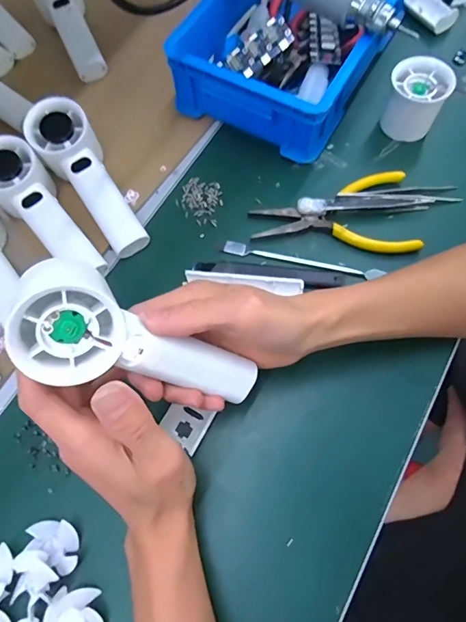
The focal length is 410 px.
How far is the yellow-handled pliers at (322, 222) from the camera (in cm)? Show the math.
Edges: (255, 210), (423, 246)
Actual size across the view ≈ 15.8 cm
Size in pixels = sqrt((423 - 255)^2 + (246 - 210)^2) = 172 px
Distance = focal length * actual size / size in pixels = 410 * 15.8 / 172 = 37.7 cm
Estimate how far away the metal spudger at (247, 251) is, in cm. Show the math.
Edges: (223, 245), (380, 277)
Actual size across the view ≈ 14.5 cm
Size in pixels = sqrt((380 - 223)^2 + (277 - 245)^2) = 160 px
Distance = focal length * actual size / size in pixels = 410 * 14.5 / 160 = 37.2 cm
